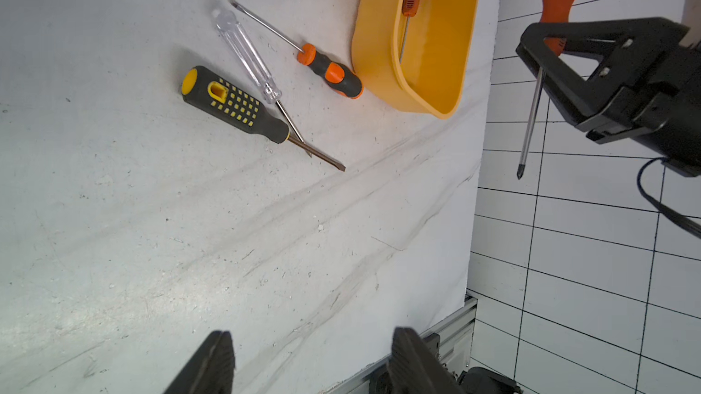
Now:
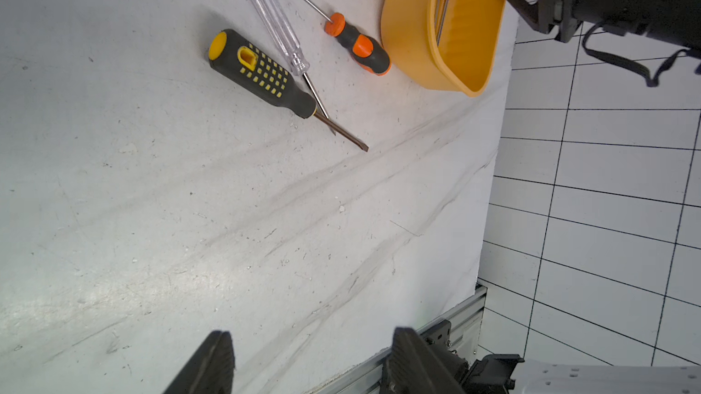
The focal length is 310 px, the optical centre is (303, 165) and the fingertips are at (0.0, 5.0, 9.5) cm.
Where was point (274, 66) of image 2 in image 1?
[244, 98]
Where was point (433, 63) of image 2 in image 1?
[401, 89]
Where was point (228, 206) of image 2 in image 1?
[204, 230]
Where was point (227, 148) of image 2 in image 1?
[203, 175]
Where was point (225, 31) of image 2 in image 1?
[196, 68]
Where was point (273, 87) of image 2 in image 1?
[244, 117]
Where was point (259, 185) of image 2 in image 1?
[235, 208]
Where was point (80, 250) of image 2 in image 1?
[57, 279]
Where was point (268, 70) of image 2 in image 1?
[239, 101]
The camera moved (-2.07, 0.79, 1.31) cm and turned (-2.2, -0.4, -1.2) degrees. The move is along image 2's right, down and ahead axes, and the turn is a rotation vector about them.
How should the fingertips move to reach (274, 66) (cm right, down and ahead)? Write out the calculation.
In image 1: (244, 98)
Lens distortion: small
With the camera's turn undone = (244, 98) rotated by (2.2, 0.4, 1.2) degrees = (247, 84)
Disparity in x = 247 - 274 = -27 px
Pixels from centre = 247 - 303 = -56 px
Depth = (focal length × move right - pixels from centre × move ahead) / disparity = (310 × (-2.07) - (-56) × 1.31) / (-27) = (-641.7 - (-73.36)) / (-27) = -568.34 / (-27) = 21.0 cm
Right of the camera ≈ -2.0 cm
Down from the camera ≈ -6.3 cm
Offset = (right, down, depth) - fingertips = (-2.0, -6.3, 21.0) - (0.0, 5.0, 9.5) = (-2.0, -11.3, 11.5) cm
Between the fingers? no
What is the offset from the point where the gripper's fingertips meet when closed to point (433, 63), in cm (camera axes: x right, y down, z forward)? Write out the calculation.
In image 1: (401, 89)
Lens distortion: small
With the camera's turn undone = (401, 89) rotated by (2.2, 0.4, 1.2) degrees = (406, 78)
Disparity in x = 406 - 433 = -27 px
Pixels from centre = 406 - 303 = 103 px
Depth = (focal length × move right - pixels from centre × move ahead) / disparity = (310 × (-2.07) - 103 × 1.31) / (-27) = (-641.7 - 134.93) / (-27) = -776.63 / (-27) = 28.8 cm
Right of the camera ≈ 12.0 cm
Down from the camera ≈ -8.9 cm
Offset = (right, down, depth) - fingertips = (12.0, -8.9, 28.8) - (0.0, 5.0, 9.5) = (12.0, -13.9, 19.3) cm
Between the fingers? no
